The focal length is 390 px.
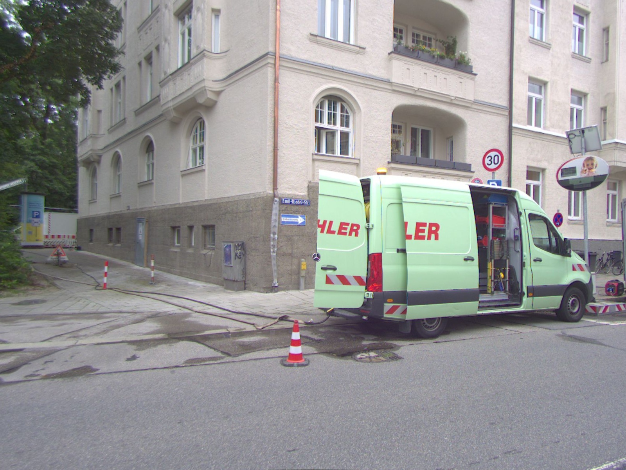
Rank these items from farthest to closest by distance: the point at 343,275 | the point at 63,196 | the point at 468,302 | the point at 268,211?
1. the point at 63,196
2. the point at 268,211
3. the point at 468,302
4. the point at 343,275

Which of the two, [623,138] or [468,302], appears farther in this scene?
[623,138]

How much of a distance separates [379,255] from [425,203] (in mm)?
1183

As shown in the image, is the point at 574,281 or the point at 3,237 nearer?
the point at 574,281

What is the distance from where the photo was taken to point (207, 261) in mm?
13461

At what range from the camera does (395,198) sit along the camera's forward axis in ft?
20.3

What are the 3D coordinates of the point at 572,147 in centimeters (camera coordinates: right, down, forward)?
(653, -212, 968)

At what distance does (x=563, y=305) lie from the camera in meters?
7.76

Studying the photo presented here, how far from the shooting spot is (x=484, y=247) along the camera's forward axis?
7.36 metres

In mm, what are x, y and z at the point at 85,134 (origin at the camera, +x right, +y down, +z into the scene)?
(-14246, -6026, 24213)

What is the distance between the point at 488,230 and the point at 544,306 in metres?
1.81

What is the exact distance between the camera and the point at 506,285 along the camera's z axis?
7367 millimetres

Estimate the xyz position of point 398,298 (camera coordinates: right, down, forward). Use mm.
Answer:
(1332, 954, 6014)

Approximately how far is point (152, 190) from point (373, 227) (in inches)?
565

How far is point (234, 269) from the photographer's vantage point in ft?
37.9

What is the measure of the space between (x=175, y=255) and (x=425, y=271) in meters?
11.9

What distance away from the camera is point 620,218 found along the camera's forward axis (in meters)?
11.5

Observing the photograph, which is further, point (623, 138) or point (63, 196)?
point (63, 196)

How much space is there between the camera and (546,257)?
24.5ft

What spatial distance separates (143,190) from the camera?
18.4 m

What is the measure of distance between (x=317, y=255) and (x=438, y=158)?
382 inches

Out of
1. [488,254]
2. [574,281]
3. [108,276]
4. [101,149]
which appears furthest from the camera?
[101,149]

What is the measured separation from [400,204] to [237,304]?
16.0 feet
